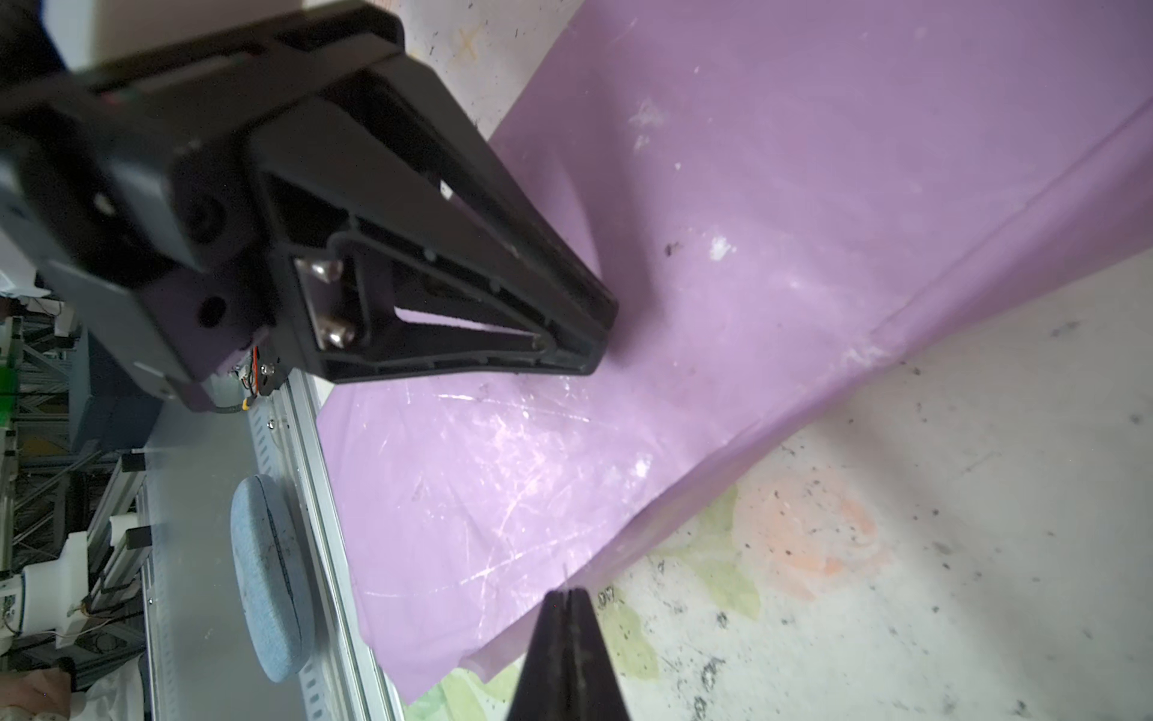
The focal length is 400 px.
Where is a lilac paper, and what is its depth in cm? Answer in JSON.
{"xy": [823, 178], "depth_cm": 8.8}
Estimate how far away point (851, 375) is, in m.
0.08
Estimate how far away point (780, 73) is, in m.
0.09
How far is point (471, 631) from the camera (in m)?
0.14
